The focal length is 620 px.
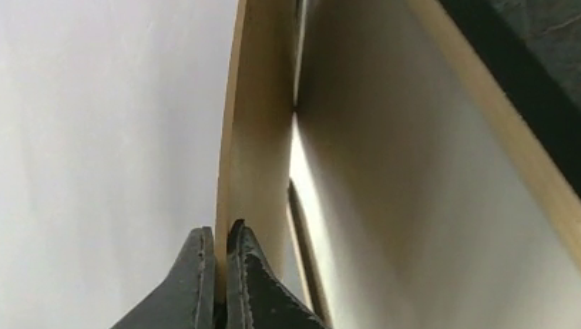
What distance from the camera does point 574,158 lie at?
168 mm

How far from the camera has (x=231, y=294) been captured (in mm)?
99

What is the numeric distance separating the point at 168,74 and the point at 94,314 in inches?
14.86

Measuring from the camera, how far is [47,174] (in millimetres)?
831

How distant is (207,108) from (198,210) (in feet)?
0.49

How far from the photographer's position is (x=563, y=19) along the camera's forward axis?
7.92 inches

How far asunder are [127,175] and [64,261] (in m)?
0.16

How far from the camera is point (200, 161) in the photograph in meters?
0.86

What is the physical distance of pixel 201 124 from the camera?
847 mm

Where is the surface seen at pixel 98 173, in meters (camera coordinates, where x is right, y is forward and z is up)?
(-0.269, 0.842, -0.012)

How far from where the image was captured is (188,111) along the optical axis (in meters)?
0.84

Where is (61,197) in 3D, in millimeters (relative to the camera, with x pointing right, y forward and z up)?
(-324, 843, -46)

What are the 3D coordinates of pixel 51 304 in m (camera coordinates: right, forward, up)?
(-0.355, 0.883, -0.208)

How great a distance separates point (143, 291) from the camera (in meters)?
0.90

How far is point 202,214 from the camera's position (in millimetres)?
883
